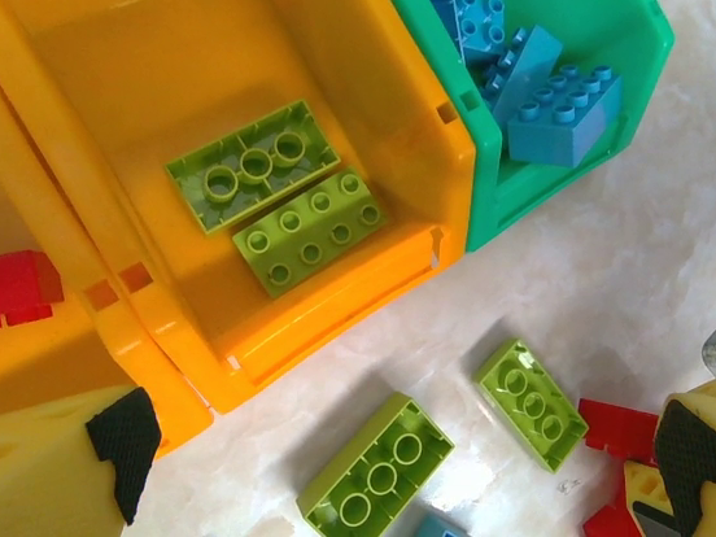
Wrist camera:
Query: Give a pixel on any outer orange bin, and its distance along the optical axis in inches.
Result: column 26, row 349, 7.5 inches
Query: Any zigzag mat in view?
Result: no
